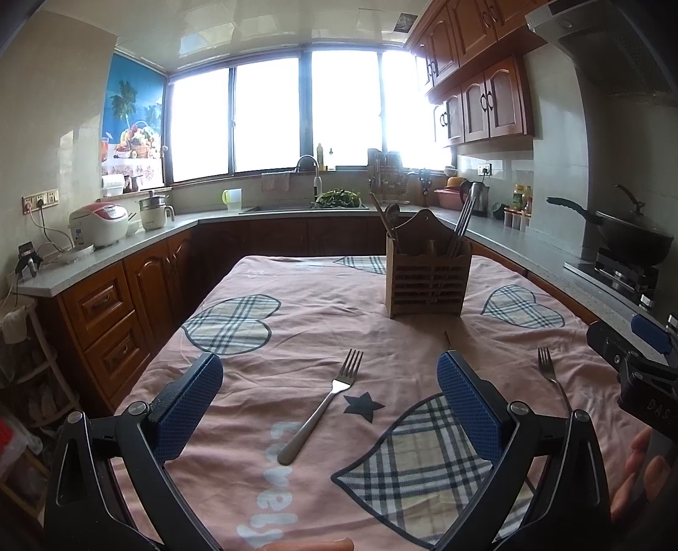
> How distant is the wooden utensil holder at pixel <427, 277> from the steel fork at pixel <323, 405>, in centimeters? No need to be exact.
Looks like 27cm.
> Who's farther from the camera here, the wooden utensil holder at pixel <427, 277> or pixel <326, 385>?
The wooden utensil holder at pixel <427, 277>.
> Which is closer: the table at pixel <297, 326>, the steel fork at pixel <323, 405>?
The steel fork is nearer.
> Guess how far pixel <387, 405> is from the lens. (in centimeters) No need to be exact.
Close to 26cm.
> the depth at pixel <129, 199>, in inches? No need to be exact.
Looks like 53in.
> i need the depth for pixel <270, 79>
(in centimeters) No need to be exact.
I'd estimate 178cm.
